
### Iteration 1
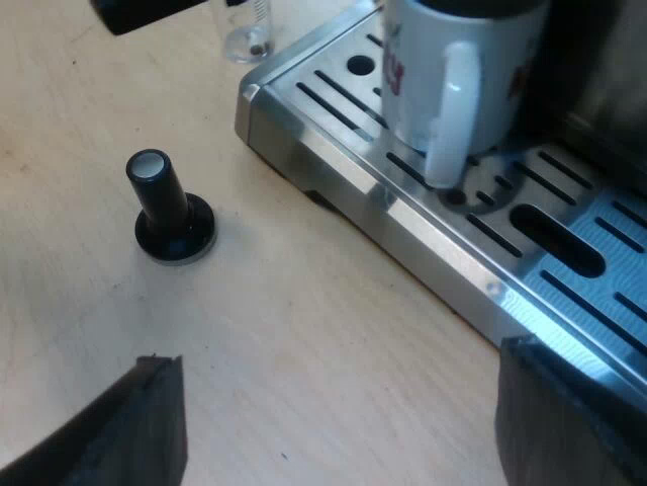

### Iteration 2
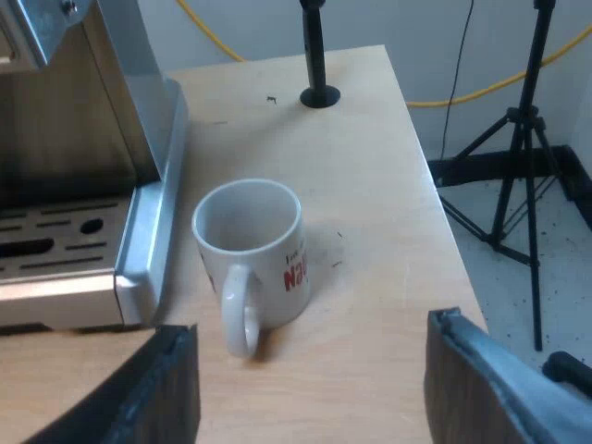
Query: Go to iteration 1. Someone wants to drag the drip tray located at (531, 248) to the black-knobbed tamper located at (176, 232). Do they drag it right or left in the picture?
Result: left
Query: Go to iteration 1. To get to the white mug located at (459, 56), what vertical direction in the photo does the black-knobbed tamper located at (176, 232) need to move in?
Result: up
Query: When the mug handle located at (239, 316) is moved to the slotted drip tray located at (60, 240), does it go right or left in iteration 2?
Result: left
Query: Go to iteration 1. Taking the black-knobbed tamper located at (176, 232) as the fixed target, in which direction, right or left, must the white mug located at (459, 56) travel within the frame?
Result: left
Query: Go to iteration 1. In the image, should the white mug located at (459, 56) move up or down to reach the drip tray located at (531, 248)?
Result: down
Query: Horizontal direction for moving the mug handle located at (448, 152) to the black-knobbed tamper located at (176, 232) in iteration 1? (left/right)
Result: left
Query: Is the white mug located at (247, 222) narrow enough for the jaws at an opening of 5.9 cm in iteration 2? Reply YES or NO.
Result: NO
